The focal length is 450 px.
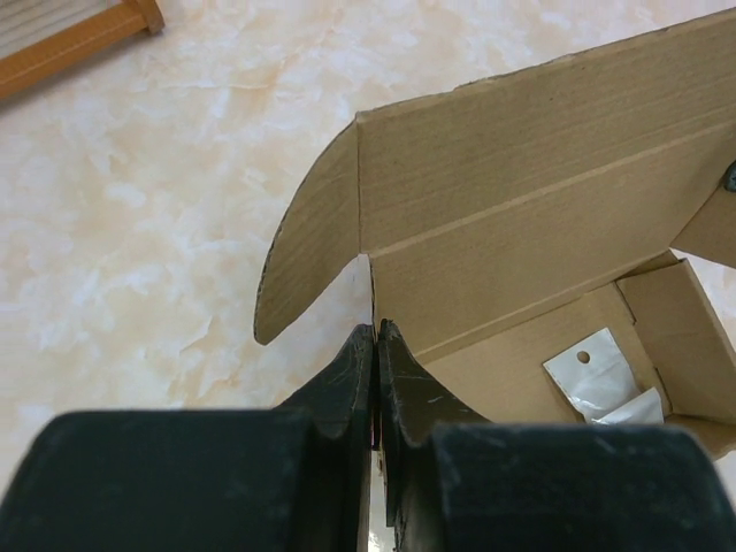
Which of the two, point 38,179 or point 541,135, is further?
point 38,179

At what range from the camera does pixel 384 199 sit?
121 millimetres

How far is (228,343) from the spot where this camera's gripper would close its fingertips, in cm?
14.1

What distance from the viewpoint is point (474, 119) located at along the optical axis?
112 mm

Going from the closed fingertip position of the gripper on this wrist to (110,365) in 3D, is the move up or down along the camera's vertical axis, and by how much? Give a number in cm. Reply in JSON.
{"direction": "down", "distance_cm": 3.0}

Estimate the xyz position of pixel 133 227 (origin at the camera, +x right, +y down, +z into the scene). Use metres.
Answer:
(-0.148, -0.031, 0.275)

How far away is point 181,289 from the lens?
0.874 feet

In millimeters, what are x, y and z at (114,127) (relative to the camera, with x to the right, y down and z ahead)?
(-172, -99, 294)

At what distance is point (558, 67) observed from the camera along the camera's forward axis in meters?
0.112

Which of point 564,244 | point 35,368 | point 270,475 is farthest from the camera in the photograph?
point 35,368

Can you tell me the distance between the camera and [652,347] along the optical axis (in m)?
0.264

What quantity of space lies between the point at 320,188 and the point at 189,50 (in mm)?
279

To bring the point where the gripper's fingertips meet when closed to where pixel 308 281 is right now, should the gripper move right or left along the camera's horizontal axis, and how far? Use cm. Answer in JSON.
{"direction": "left", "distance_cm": 2.0}

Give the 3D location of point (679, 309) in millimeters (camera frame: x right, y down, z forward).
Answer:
(168, 18, 245)

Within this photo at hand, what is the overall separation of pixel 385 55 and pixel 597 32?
17.8cm

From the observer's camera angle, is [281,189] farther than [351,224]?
Yes

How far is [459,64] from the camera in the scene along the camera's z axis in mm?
337

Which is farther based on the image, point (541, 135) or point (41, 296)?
point (41, 296)

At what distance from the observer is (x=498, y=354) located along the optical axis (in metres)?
0.260

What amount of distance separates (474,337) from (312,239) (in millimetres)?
154

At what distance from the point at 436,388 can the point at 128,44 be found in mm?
347

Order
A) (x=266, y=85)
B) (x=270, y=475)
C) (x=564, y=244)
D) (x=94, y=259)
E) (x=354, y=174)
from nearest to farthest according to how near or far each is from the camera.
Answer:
(x=270, y=475)
(x=354, y=174)
(x=564, y=244)
(x=94, y=259)
(x=266, y=85)

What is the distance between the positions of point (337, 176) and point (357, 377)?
47 mm

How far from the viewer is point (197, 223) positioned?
280 mm

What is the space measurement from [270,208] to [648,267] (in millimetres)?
229

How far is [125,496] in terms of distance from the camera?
31 mm

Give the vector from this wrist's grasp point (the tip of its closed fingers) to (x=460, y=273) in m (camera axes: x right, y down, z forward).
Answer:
(0.032, -0.021, 0.023)
